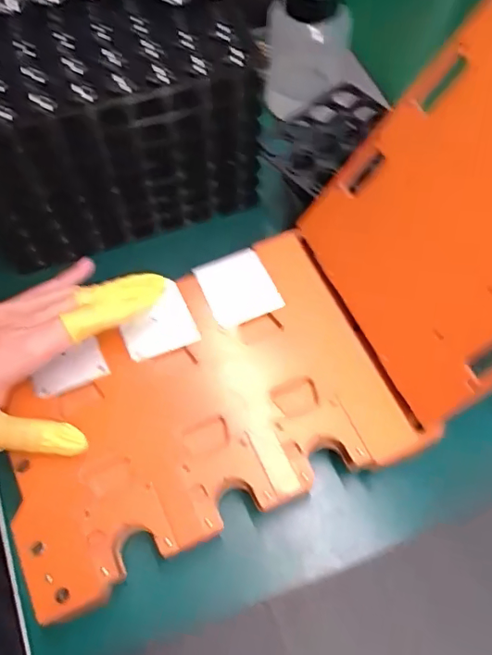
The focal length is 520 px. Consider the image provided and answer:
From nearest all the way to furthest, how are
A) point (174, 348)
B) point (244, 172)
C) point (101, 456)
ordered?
point (101, 456)
point (174, 348)
point (244, 172)

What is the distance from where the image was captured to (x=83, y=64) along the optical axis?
0.325 m

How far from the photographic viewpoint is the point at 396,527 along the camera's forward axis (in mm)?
313

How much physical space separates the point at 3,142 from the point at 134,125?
0.246ft

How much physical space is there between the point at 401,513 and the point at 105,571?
18.1 cm

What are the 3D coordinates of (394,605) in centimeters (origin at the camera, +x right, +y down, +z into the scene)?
(8.9, 16.8, 29.4)

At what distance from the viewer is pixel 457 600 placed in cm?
29.4

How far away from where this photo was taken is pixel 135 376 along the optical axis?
0.326 m

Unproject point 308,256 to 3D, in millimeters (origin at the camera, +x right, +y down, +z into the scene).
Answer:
(42, -46, 357)

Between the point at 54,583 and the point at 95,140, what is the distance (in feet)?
0.840

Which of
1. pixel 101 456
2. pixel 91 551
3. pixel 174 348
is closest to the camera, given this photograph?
pixel 91 551

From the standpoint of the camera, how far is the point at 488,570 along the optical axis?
29.6 centimetres

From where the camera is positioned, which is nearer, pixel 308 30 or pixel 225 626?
pixel 225 626

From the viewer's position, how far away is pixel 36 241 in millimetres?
383

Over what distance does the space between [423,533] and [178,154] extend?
0.956 ft

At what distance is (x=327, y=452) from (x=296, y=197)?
21.1 cm

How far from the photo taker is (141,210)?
39.2 centimetres

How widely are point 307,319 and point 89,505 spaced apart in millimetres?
174

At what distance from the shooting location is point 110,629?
0.946 ft

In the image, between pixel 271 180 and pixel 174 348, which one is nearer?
pixel 174 348

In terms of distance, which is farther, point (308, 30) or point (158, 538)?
point (308, 30)

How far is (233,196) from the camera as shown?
41.5 cm

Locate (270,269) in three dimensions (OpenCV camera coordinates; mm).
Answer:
(17, -38, 357)
